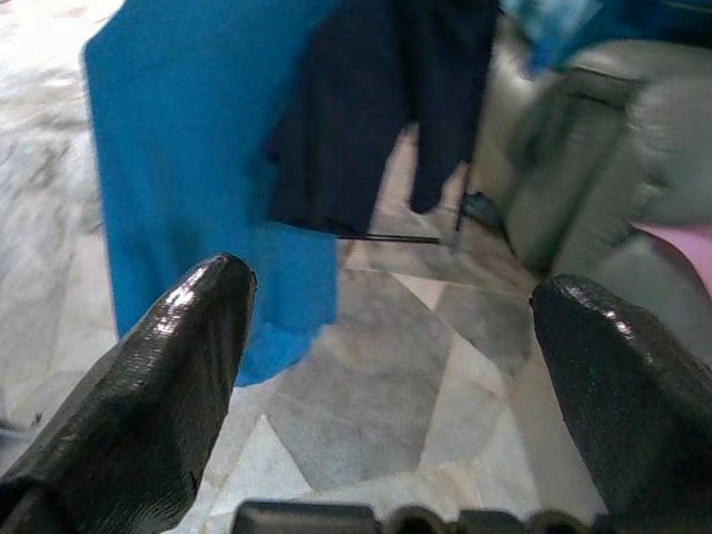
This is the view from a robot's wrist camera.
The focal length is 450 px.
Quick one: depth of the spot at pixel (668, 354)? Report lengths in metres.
0.067 metres
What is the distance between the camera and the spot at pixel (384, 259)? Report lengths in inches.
45.3 inches
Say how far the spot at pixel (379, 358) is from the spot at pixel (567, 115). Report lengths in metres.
0.622 metres
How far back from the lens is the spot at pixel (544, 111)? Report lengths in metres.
0.953 metres
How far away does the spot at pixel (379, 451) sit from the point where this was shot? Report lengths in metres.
0.828 metres
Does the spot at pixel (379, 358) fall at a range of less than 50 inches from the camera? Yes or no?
yes
